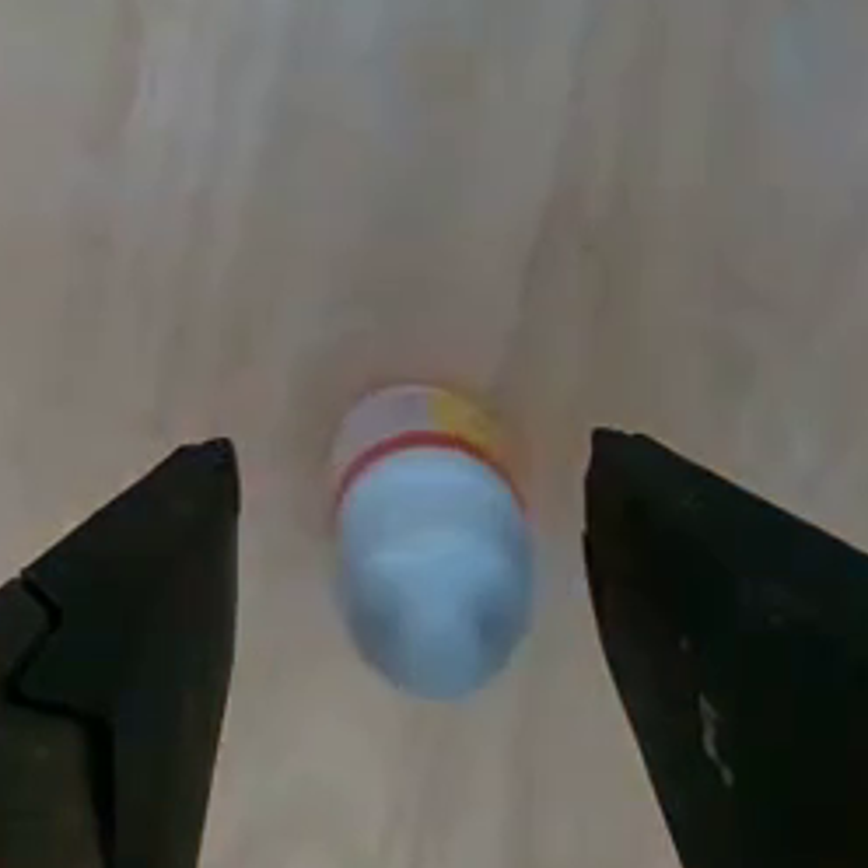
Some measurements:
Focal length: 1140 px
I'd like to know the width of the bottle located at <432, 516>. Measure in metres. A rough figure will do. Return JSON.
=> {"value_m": 0.02}
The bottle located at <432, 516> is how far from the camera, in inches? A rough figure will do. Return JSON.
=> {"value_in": 4}
